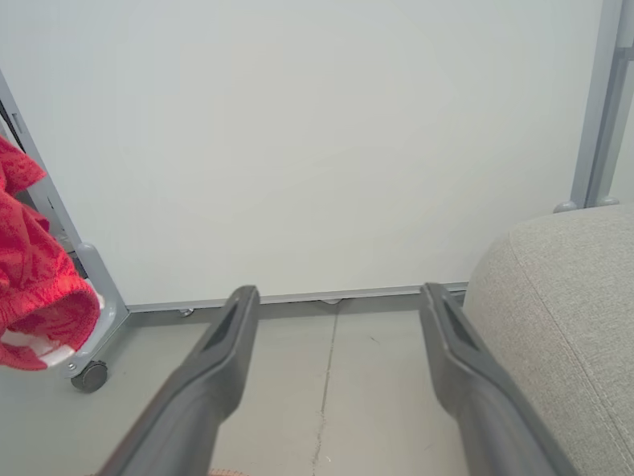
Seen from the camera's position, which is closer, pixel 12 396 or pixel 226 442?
pixel 226 442

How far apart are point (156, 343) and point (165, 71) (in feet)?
1.88

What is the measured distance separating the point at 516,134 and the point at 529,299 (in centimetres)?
40.3

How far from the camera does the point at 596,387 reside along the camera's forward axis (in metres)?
0.25

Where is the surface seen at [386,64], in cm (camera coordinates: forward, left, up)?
(60.5, -10.8, 27.0)

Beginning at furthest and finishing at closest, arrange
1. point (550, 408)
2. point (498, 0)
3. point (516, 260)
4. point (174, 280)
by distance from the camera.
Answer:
point (174, 280) > point (498, 0) > point (516, 260) > point (550, 408)

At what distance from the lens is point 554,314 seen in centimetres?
31.2

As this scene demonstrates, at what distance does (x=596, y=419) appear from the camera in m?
0.24

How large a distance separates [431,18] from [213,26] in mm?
328

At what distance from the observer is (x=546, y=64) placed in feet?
1.93

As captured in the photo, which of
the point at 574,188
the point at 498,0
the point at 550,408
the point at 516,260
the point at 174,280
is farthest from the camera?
the point at 174,280

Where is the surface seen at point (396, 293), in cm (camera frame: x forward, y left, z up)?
(83.5, -16.7, -11.6)

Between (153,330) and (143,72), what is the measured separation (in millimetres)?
568

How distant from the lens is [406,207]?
72.9 cm

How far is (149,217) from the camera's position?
2.552 ft

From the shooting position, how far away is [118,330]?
37.39 inches

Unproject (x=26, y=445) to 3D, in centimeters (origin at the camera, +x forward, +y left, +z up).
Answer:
(70.0, 50.7, -36.1)

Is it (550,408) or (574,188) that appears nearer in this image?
(550,408)

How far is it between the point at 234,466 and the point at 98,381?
366 millimetres

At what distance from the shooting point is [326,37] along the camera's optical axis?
59.2 cm

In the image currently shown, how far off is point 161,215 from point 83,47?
30.5 cm

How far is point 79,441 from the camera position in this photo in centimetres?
69.0

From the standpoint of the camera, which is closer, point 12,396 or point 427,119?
point 427,119
